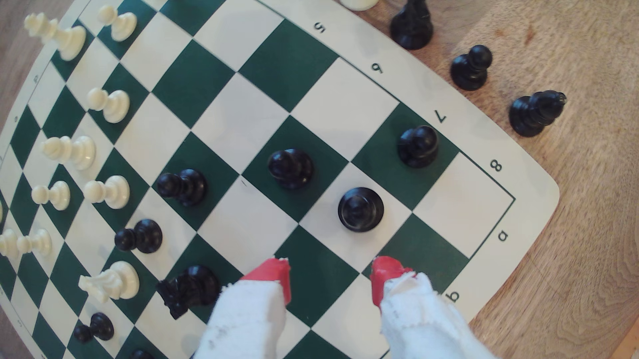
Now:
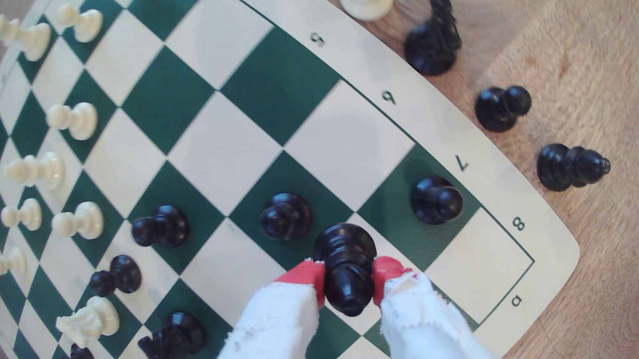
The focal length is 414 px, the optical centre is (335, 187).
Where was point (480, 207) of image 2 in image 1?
[459, 152]
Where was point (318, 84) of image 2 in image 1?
[319, 62]
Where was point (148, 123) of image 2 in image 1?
[174, 102]
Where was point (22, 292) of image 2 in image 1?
[45, 272]
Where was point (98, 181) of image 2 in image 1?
[127, 156]
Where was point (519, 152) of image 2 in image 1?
[491, 105]
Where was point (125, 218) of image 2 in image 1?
[150, 186]
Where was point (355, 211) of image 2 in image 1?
[350, 161]
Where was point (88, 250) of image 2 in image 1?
[115, 219]
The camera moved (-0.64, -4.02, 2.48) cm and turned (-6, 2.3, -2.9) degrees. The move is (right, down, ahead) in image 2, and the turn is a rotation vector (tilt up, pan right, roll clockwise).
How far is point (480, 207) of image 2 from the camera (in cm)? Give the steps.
Same point in image 1: (459, 152)
Lens distortion: too large to triangulate
Depth by eye: about 15.7 cm
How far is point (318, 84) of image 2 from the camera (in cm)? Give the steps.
Same point in image 1: (319, 62)
Lens distortion: too large to triangulate
Depth by eye: about 15.7 cm
